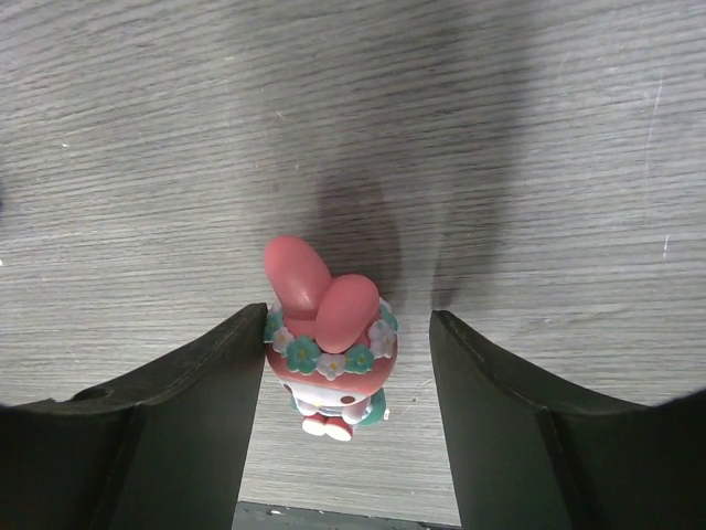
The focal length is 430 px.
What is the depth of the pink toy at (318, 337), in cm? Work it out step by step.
Actual size ≈ 4.1 cm
Opposite edges: (264, 337), (396, 337)
Apparent size = 396 - 264 = 132 px
Distance = focal length × actual size / apparent size = 430 × 4.1 / 132 = 13.4 cm
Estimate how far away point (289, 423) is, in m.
0.213
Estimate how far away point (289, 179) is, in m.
0.136
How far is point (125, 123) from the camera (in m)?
0.137
